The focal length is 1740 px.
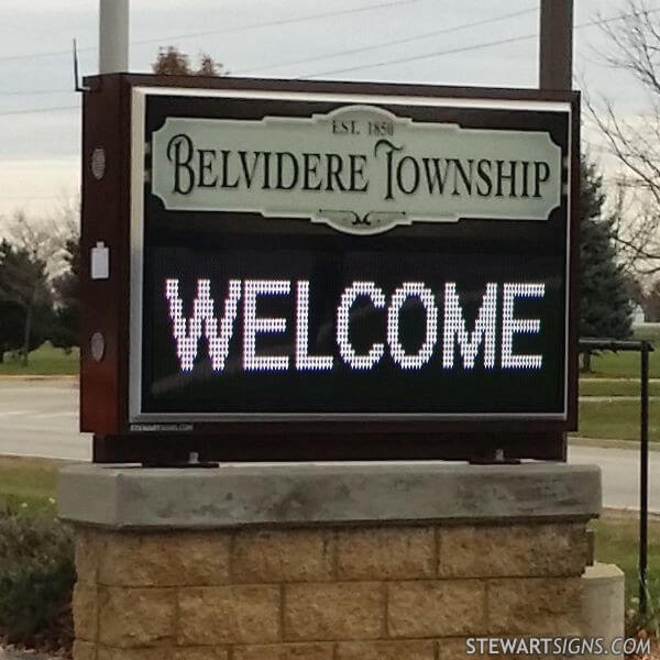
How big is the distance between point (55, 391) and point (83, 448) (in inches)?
902

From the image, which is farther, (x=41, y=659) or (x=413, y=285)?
(x=41, y=659)

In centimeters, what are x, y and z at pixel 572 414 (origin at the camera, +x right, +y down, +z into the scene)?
(104, 36, 747)

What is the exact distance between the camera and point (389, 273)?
23.4ft

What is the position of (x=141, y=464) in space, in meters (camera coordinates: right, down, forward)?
(-0.77, 0.55, 7.05)

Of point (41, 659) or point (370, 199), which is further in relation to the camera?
point (41, 659)

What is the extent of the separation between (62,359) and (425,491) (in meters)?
73.3

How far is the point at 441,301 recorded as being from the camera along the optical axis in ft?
23.5

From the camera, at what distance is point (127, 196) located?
6914mm

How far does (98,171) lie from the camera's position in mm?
7082

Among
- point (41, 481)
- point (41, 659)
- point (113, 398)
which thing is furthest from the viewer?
point (41, 481)

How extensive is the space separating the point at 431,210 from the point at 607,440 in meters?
22.6

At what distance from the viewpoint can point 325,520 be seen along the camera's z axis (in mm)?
7098

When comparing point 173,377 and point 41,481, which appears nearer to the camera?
point 173,377

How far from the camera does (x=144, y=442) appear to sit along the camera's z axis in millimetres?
7027

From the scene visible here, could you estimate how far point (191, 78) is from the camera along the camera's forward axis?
6.94 metres

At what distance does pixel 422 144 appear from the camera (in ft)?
23.8

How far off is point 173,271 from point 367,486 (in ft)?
3.94

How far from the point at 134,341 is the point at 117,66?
5288 mm

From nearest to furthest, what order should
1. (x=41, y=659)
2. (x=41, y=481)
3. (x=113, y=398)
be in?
1. (x=113, y=398)
2. (x=41, y=659)
3. (x=41, y=481)

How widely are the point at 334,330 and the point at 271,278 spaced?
0.34m

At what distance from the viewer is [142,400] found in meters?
6.89

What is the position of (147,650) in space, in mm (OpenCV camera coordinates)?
(-727, 1281, 6938)
